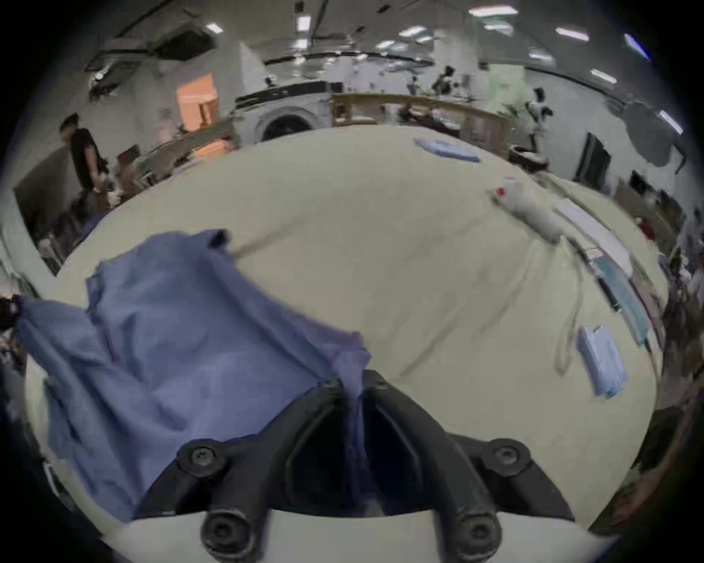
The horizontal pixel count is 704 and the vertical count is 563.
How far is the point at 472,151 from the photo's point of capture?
18.58 inches

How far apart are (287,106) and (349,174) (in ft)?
3.692

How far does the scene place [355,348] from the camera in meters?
0.115

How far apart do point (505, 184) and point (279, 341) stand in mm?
322

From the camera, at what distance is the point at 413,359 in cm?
10.9

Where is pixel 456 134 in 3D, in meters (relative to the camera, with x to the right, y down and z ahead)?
(1.952, -2.762, 2.948)

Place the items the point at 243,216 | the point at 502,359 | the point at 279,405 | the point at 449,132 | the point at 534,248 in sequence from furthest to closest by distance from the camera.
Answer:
1. the point at 449,132
2. the point at 243,216
3. the point at 534,248
4. the point at 502,359
5. the point at 279,405

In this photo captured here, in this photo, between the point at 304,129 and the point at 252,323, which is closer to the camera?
the point at 252,323

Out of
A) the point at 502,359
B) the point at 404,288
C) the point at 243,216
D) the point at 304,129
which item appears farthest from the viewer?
the point at 304,129

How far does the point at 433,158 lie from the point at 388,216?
0.286 m

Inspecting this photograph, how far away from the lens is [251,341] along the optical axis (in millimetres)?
102

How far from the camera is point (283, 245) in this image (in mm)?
180

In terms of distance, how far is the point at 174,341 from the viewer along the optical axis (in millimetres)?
96

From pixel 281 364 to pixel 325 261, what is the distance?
0.297ft

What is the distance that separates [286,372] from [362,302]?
0.066 metres

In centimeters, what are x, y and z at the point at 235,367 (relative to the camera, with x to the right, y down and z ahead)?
(-6.0, 4.4, 9.2)

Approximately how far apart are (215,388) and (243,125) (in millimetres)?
1425

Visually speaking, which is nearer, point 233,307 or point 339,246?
point 233,307

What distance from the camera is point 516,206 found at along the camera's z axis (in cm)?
21.0

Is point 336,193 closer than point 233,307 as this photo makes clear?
No

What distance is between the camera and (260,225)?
0.205 metres

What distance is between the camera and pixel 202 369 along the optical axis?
3.60 inches

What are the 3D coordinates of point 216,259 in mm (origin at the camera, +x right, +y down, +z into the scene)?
(-102, -16, 135)
